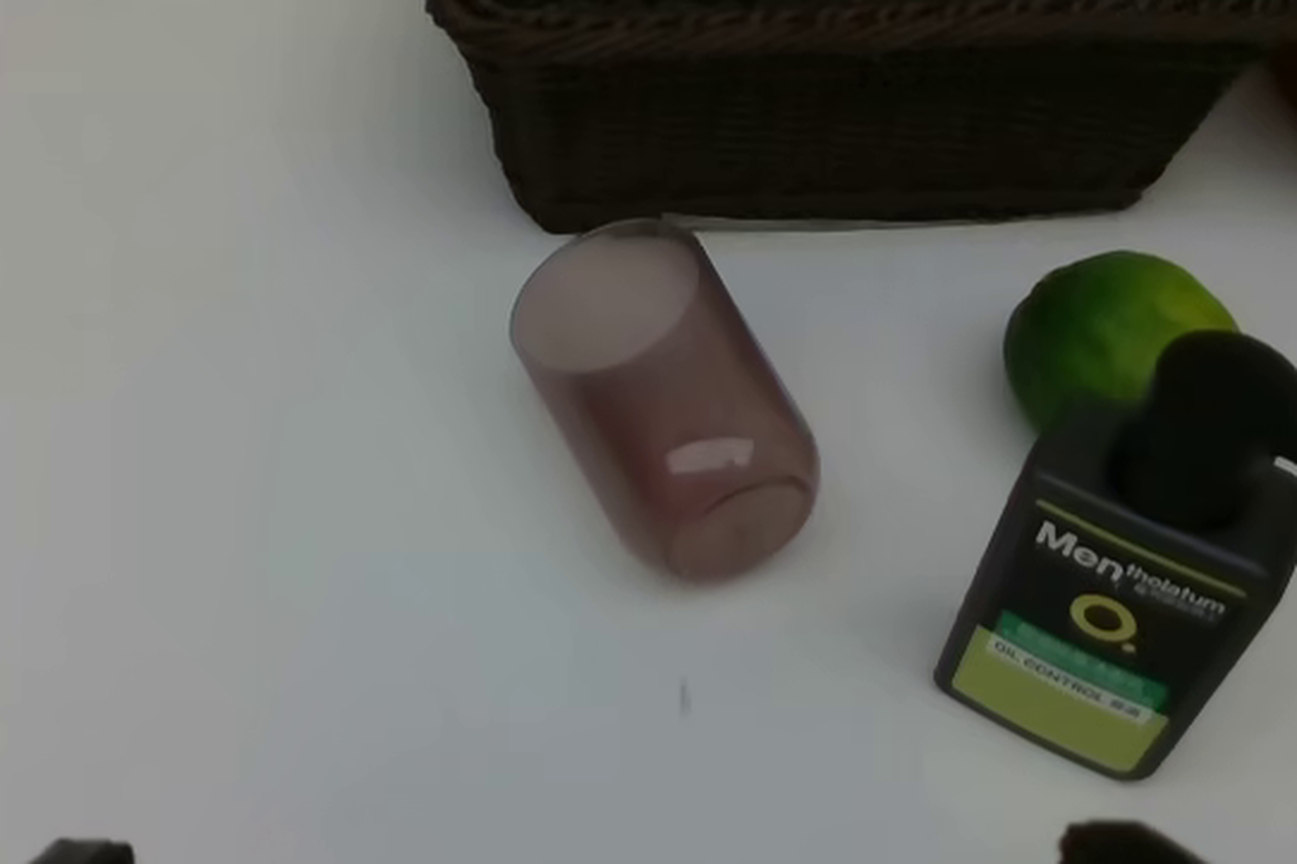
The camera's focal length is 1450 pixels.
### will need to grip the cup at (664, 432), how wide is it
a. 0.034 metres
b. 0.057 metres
b

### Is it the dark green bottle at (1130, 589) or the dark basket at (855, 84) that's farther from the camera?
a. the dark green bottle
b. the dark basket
b

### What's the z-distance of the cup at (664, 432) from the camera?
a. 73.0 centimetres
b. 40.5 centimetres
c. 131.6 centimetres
b

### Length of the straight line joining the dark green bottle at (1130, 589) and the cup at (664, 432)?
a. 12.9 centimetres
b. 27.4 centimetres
a

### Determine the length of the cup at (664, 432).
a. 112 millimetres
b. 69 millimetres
a

